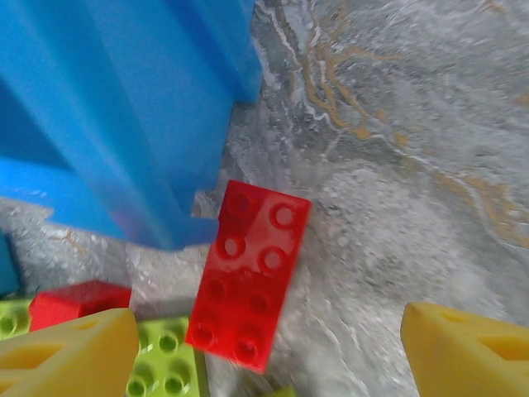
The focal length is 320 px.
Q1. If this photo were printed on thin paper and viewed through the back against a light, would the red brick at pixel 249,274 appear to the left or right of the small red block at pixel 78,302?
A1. left

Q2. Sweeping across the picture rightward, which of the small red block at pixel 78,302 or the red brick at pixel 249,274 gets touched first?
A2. the small red block

